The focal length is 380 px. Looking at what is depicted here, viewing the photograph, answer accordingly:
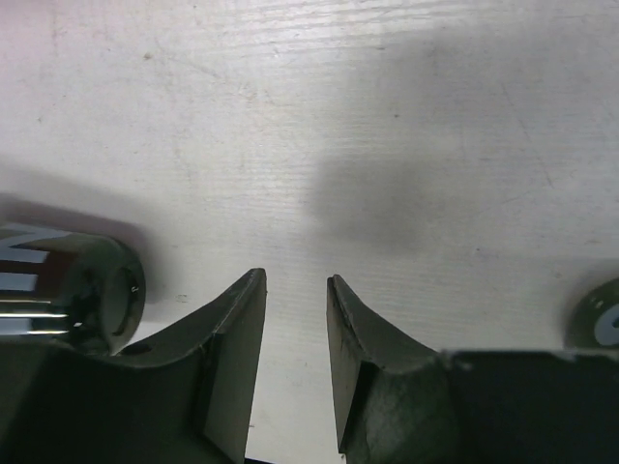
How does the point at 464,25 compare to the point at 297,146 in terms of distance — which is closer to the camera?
the point at 464,25

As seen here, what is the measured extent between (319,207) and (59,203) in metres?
0.153

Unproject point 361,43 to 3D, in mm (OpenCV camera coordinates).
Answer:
(21, -76, 149)

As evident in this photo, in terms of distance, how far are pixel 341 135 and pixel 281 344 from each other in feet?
0.414

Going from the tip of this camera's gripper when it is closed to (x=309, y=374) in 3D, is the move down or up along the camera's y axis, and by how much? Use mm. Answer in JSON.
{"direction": "down", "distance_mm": 66}

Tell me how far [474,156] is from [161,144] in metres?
0.145

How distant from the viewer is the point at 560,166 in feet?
0.496

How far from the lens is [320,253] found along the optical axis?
19.3 centimetres

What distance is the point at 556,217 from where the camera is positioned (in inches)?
6.29

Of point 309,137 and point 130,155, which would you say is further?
point 130,155

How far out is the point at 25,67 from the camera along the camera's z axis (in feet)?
0.609

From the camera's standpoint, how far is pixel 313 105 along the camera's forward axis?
0.535 feet

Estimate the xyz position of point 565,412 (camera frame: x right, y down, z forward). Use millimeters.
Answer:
(21, 14, 30)

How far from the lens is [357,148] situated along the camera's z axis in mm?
166

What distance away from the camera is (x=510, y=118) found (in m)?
0.148

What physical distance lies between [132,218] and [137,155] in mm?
38

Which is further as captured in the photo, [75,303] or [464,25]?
[75,303]

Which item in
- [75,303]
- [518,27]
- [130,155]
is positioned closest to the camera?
[518,27]

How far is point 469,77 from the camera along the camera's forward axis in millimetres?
145

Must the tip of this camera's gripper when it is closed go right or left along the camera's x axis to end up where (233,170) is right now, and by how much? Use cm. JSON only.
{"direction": "left", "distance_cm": 3.1}

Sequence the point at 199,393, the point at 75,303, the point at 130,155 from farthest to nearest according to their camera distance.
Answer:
1. the point at 130,155
2. the point at 75,303
3. the point at 199,393

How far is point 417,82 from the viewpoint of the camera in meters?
0.150

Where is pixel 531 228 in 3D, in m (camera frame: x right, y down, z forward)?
(0.097, -0.003, 0.164)

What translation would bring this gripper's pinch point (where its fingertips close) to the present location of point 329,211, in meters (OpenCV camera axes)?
(0.015, -0.029, 0.032)

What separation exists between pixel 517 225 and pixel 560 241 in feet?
0.063

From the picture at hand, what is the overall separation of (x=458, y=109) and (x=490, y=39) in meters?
0.026

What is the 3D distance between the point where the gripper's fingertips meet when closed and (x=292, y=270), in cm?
5.1
